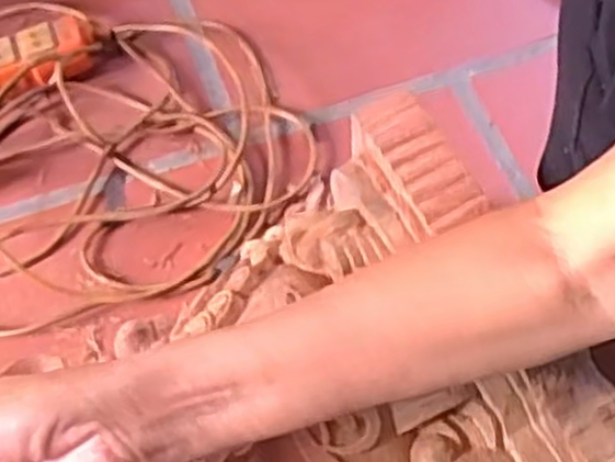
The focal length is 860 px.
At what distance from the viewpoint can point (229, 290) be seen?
0.531 meters

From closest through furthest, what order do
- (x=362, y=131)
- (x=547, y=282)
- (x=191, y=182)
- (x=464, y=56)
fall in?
(x=547, y=282) → (x=362, y=131) → (x=191, y=182) → (x=464, y=56)

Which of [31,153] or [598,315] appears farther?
[31,153]

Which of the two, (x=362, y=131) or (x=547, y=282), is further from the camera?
(x=362, y=131)

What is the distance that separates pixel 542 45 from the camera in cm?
86.1

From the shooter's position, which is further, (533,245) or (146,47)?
(146,47)

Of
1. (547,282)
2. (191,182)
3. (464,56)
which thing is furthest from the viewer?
(464,56)

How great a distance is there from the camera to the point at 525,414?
459mm

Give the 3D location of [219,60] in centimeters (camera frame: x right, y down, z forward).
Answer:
(-8.3, -16.0, 84.3)

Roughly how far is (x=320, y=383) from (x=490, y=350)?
80mm

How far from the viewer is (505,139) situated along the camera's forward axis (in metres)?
0.825

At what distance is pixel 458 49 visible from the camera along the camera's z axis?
2.980 feet

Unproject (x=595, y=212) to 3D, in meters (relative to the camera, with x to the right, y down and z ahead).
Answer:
(0.119, -0.007, 0.351)

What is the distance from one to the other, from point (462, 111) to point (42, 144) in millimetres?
406

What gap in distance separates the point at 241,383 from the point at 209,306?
5.94 inches

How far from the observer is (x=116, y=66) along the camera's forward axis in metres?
0.888

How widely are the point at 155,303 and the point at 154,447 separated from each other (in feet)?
1.180

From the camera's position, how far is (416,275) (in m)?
0.393

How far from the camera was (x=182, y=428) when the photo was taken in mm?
388

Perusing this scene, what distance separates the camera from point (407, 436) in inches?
18.44

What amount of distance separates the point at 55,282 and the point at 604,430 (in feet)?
1.644

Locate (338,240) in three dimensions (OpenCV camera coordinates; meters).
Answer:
(0.019, 0.007, 0.523)

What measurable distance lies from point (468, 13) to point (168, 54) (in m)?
0.319
